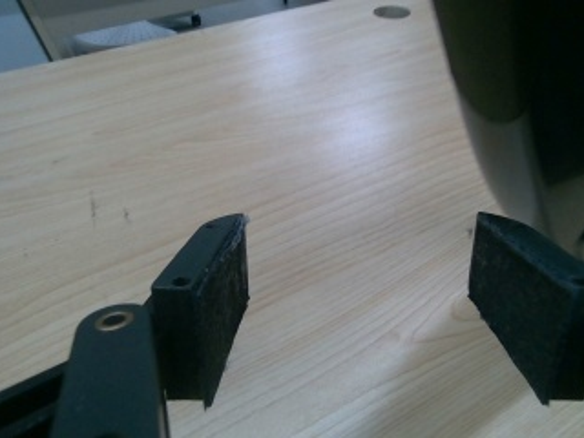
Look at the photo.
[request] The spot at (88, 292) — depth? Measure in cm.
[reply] Approx. 24 cm.
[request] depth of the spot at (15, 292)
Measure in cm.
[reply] Approx. 24 cm.
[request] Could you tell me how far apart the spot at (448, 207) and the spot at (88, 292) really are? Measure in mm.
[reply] Approx. 232 mm.
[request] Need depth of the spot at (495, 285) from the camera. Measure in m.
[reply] Approx. 0.09 m.
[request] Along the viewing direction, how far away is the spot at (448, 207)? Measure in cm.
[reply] Approx. 26 cm.
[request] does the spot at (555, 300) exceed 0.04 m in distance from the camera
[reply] Yes.
